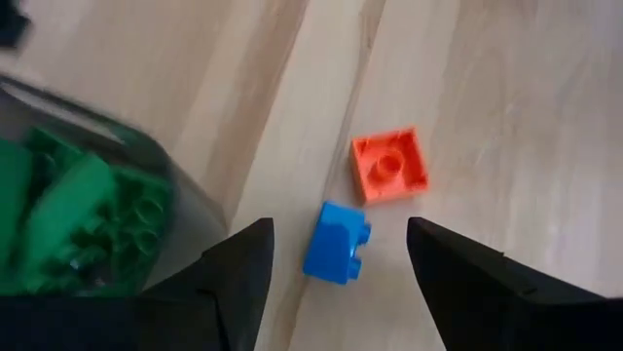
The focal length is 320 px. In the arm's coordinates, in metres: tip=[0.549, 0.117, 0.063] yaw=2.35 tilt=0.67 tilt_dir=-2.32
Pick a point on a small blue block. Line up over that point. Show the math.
Small blue block: pixel (332, 263)
Going straight down, the gripper lands at: (337, 242)
Offset right in the picture ≈ -0.003 m
Offset up in the picture ≈ -0.010 m
Picture right, in the arm's axes = (cos(yaw), sin(yaw)) = (cos(2.35), sin(2.35)) = (-0.703, 0.711)
Picture up, in the arm's axes = (-sin(yaw), cos(yaw)) = (-0.711, -0.703)
Move = offset right · picture right + offset up · picture up = -0.003 · (-0.703, 0.711) + (-0.010) · (-0.711, -0.703) = (0.009, 0.005) m
Target = tip + move = (0.549, 0.117) + (0.009, 0.005) = (0.558, 0.122) m
Length of the move = √(0.009² + 0.005²) = 0.010 m
Lined up to begin with (within 0.02 m)? 0.010 < 0.02, so yes
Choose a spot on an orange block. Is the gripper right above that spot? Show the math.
Orange block: pixel (390, 174)
Going straight down, the gripper lands at: (337, 242)
Offset right in the picture ≈ 0.027 m
Offset up in the picture ≈ 0.033 m
Picture right, in the arm's axes = (cos(yaw), sin(yaw)) = (cos(2.35), sin(2.35)) = (-0.703, 0.711)
Picture up, in the arm's axes = (-sin(yaw), cos(yaw)) = (-0.711, -0.703)
Move = offset right · picture right + offset up · picture up = 0.027 · (-0.703, 0.711) + 0.033 · (-0.711, -0.703) = (-0.042, -0.004) m
Target = tip + move = (0.549, 0.117) + (-0.042, -0.004) = (0.507, 0.113) m
Length of the move = √((-0.042)² + (-0.004)²) = 0.042 m
Lined up (within 0.02 m)? 0.042 ≥ 0.02, so no
